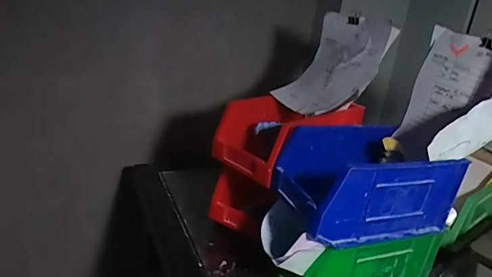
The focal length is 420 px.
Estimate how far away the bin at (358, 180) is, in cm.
44.1
